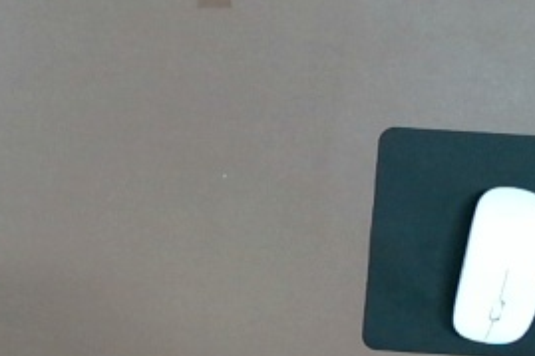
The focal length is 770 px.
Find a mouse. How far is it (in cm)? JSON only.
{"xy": [512, 223], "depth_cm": 53.6}
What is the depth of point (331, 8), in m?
0.54
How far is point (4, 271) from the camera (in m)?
0.57
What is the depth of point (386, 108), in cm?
54.5
